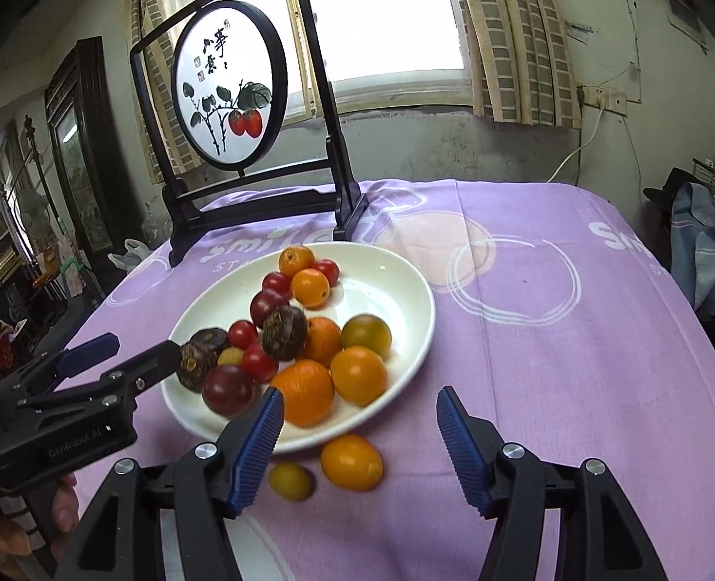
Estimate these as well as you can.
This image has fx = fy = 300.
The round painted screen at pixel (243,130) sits 0.38 meters from the camera.
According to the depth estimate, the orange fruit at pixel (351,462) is 0.15 meters from the camera.
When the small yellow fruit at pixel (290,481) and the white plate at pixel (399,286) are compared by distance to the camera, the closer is the small yellow fruit.
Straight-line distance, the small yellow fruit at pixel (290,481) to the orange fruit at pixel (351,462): 0.04 meters.
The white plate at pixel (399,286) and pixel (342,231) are 0.15 meters apart.
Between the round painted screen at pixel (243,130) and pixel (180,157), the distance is 0.86 meters.
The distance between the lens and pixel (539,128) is 0.75 meters.
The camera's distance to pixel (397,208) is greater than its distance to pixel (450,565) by 0.34 meters.
